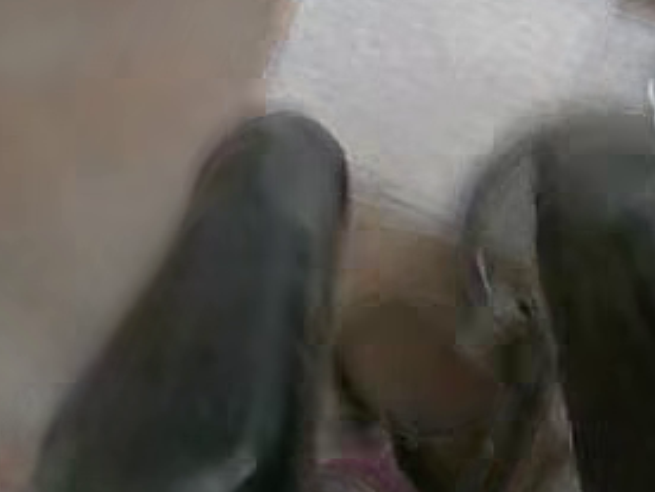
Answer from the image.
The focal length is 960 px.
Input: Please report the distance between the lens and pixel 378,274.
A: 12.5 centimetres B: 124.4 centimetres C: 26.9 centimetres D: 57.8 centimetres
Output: A
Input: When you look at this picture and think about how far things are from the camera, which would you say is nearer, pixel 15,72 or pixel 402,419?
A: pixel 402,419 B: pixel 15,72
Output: B
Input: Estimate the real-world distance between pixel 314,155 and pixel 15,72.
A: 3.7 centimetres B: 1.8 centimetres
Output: A
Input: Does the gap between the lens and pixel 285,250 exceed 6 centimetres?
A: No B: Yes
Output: B
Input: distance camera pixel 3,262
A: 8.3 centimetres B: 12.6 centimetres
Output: B
